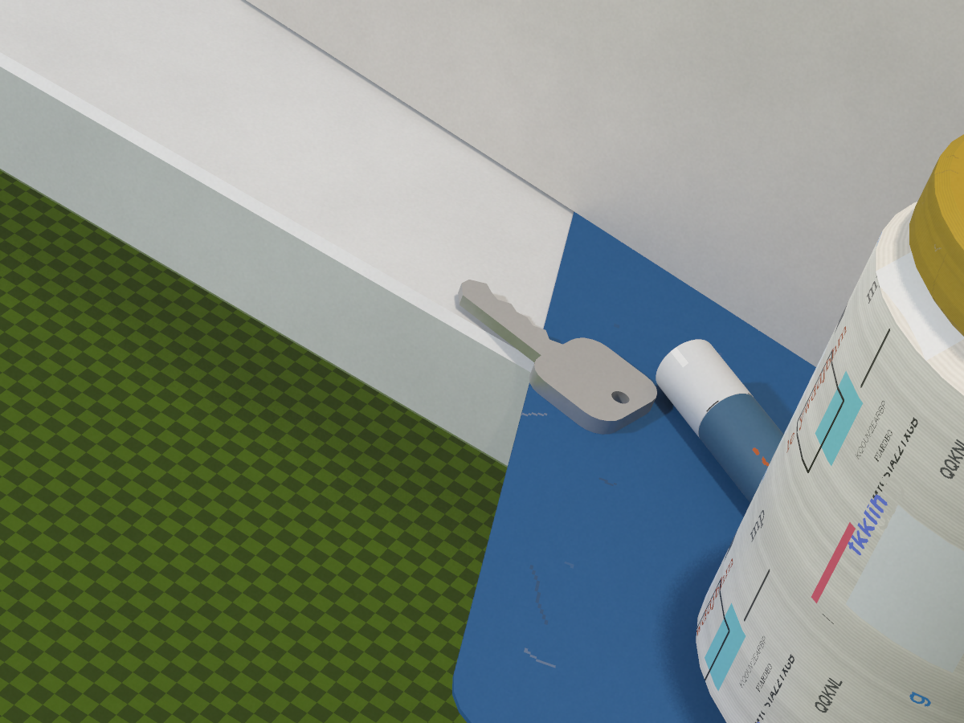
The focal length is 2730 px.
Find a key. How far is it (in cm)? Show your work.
Position in the image: (567, 367)
Edges: (460, 285), (637, 419)
Size in the image = sqrt((637 - 460)^2 + (419 - 285)^2) = 222 px
True size: about 5.0 cm
Distance from the camera = focal length * true size / size in the image = 2730 * 5.0 / 222 = 61.5 cm
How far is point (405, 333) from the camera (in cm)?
59.6
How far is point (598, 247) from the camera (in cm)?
62.6
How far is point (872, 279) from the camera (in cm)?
46.7
